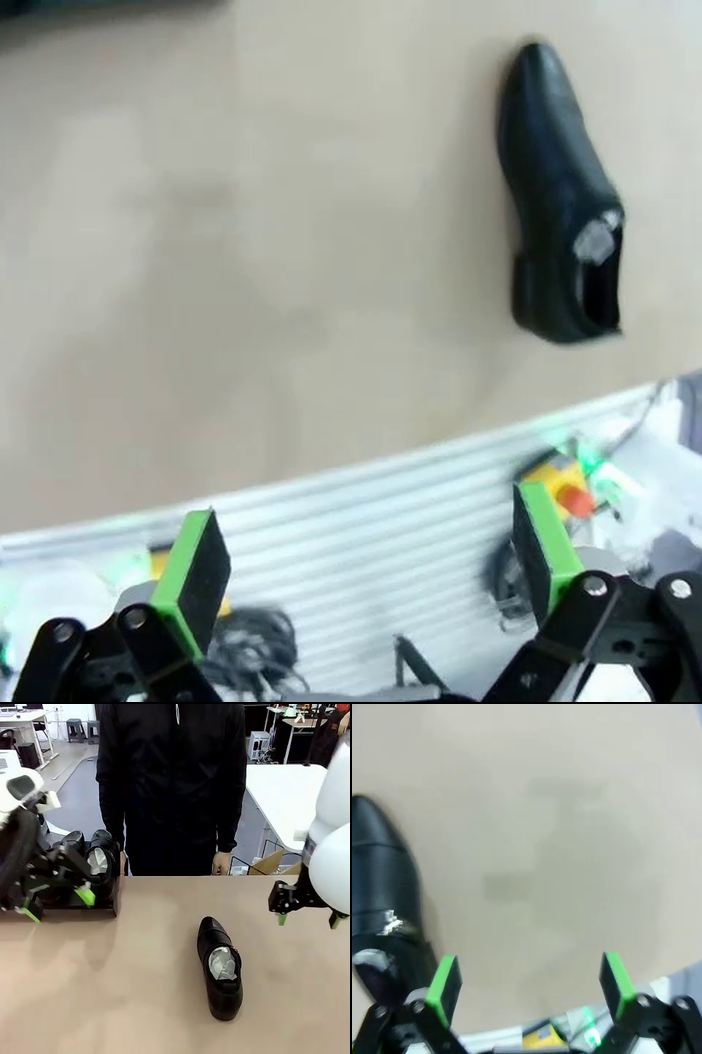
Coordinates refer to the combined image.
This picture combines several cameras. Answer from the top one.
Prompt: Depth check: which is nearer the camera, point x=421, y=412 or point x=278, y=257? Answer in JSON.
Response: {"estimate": "point x=278, y=257"}

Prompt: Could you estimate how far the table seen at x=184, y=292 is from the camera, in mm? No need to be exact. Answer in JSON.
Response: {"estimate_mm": 375}

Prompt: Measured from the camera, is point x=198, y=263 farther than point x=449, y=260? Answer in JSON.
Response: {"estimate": false}

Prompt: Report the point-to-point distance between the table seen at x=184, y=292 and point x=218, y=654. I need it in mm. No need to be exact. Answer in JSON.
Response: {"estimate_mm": 477}

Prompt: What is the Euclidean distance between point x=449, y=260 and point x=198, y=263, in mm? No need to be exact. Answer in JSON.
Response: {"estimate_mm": 206}

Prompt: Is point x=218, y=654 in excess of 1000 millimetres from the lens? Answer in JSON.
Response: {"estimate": false}

